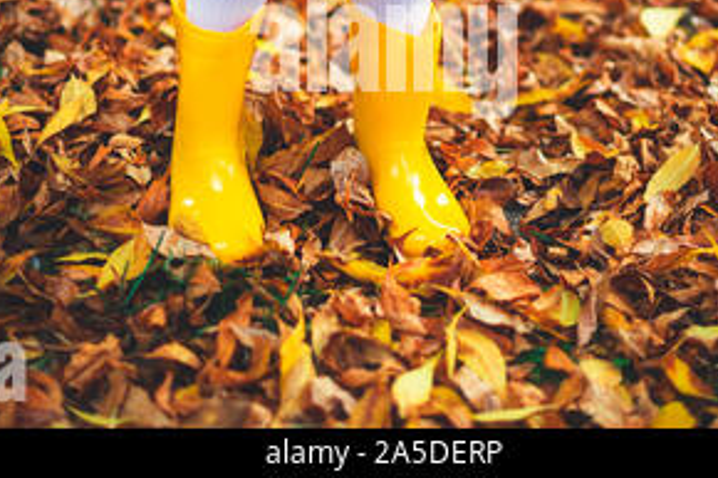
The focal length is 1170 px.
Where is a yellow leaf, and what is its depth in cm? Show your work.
Location: (295, 367)
Endpoints: (288, 412), (300, 313)
Apparent size = sqrt((300 - 288)**2 + (412 - 313)**2) = 100 px
Actual size ~ 7.1 cm
Depth = focal length * actual size / apparent size = 1170 * 7.1 / 100 = 83.1 cm
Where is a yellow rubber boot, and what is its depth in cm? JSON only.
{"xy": [211, 139], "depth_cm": 92.6}
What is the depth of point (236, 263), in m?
0.90
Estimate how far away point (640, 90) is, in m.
1.10
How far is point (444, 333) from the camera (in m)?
0.86
